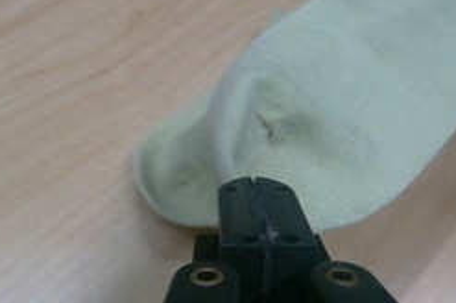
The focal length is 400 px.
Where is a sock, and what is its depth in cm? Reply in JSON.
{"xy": [366, 89], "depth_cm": 14.4}
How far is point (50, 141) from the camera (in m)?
0.224
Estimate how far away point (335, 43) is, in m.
0.149
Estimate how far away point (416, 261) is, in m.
0.202
